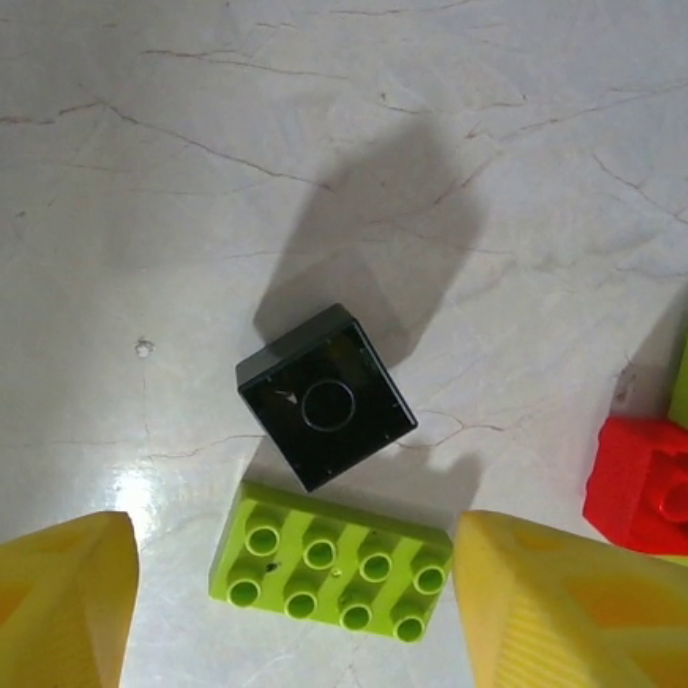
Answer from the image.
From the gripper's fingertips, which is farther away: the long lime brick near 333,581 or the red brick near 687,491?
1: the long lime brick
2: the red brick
2
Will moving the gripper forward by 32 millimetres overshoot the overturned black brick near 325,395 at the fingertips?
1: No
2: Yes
1
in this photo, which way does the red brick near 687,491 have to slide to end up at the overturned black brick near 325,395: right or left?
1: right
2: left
2
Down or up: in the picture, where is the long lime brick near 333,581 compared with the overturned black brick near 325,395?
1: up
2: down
2
